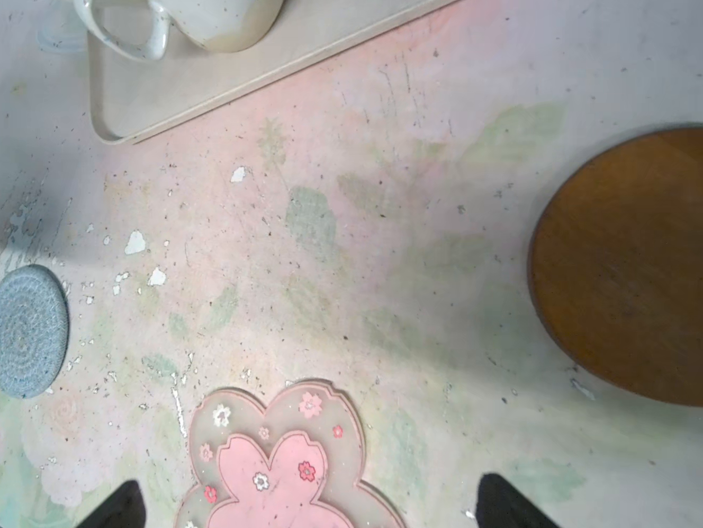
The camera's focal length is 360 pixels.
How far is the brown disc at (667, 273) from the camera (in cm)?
14.4
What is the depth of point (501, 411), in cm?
17.8
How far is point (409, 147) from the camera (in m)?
0.206
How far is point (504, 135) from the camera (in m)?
0.189
